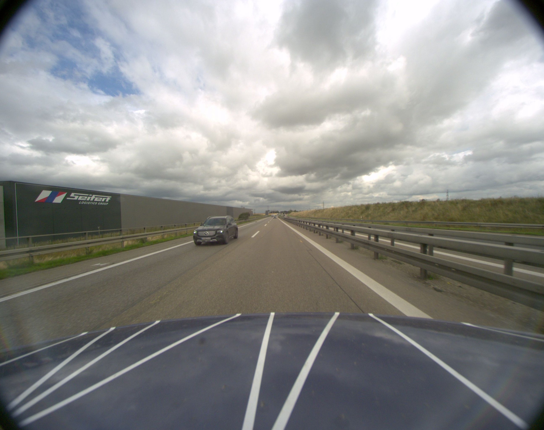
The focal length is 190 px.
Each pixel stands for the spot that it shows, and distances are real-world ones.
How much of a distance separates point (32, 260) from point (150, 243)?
658cm

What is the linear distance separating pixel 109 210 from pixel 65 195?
14861 mm

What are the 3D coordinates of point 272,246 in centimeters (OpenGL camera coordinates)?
(-1, -161, -1062)

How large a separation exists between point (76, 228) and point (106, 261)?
73749 mm

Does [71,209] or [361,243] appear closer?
[361,243]

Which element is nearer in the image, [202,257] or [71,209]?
[202,257]

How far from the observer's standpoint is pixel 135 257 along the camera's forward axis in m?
9.01

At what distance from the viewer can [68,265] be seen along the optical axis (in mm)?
7449

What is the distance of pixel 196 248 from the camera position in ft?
35.1

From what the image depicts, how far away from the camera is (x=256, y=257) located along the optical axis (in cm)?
792

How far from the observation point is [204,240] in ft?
34.0

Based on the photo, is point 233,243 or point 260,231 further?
point 260,231

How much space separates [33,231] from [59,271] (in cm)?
6783

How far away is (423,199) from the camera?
43.3 meters

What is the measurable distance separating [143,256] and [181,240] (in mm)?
6642

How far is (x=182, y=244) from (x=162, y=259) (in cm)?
483

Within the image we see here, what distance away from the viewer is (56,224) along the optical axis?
53600 millimetres

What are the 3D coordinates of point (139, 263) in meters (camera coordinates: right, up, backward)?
(-5.30, -1.83, -7.55)

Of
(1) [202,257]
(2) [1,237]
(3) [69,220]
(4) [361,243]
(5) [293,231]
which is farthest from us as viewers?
(3) [69,220]

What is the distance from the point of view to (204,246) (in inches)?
452

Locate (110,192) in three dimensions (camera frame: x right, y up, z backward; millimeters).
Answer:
(-60254, 9155, -71020)

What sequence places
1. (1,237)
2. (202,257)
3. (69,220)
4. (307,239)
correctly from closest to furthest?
(202,257) → (307,239) → (1,237) → (69,220)

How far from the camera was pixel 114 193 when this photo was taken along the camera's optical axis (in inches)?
2858
